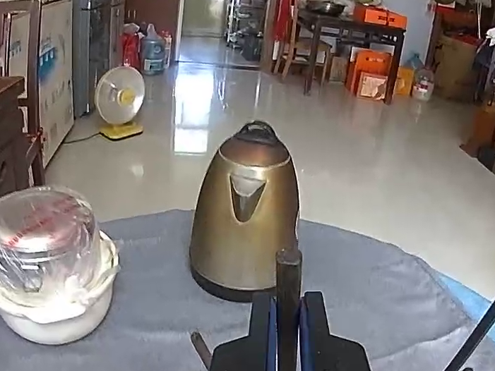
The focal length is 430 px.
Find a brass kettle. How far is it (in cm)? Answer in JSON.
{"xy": [247, 207], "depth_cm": 53.4}
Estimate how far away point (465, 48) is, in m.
4.33
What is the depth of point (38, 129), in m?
1.38
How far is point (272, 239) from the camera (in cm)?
56.5
